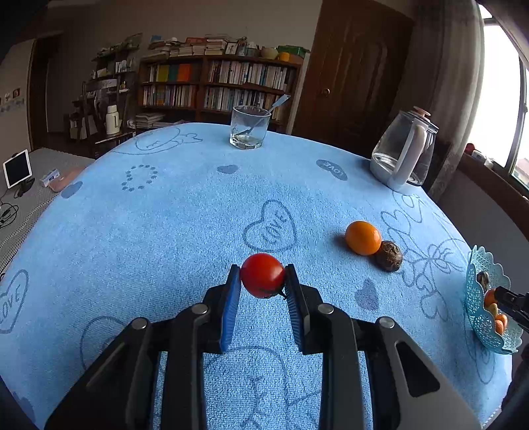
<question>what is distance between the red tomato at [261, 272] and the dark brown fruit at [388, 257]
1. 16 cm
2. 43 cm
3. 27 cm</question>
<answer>1</answer>
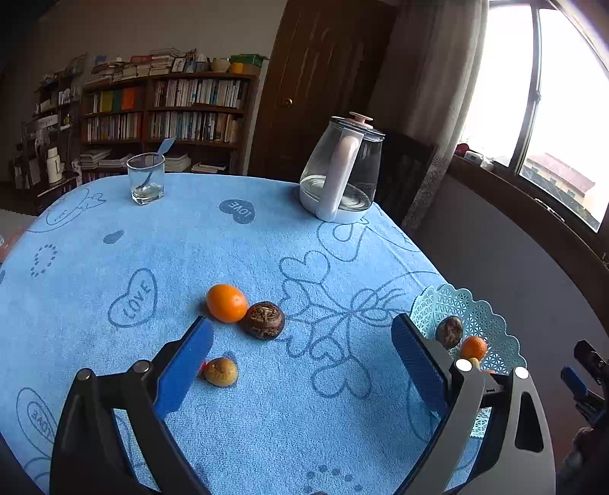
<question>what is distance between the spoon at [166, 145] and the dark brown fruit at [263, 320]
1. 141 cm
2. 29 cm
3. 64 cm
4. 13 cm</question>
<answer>2</answer>
